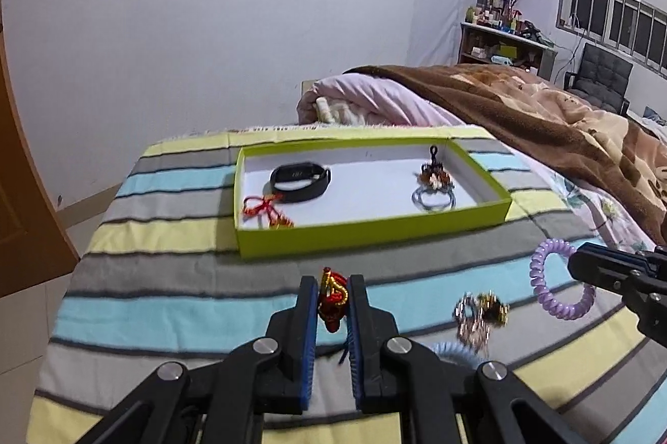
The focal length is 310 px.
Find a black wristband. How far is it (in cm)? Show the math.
Pixel: (313, 172)
Edges: (270, 185), (330, 179)
Size in pixels = √((330 - 270)² + (185 - 179)²) = 60 px
Actual size ≈ 6.9 cm
Distance from the camera = focal length · actual size / size in pixels = 310 · 6.9 / 60 = 35.6 cm
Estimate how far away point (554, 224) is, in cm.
30.5
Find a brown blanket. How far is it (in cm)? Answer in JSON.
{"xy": [561, 142], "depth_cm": 62.0}
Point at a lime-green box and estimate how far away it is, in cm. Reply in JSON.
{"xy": [285, 241], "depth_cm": 25.3}
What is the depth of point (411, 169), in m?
0.393
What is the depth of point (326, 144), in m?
0.379
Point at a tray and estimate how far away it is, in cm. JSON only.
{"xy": [366, 206], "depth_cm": 32.5}
